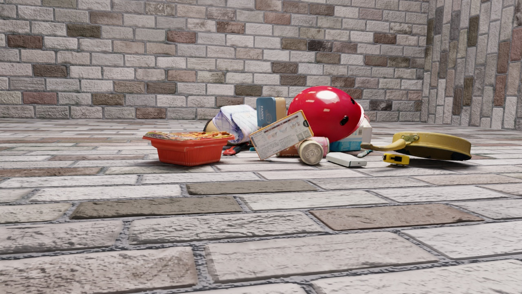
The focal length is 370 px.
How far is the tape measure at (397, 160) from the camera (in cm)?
93.2
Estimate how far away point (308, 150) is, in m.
0.94
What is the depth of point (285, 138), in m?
0.95
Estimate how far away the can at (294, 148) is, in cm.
105.9
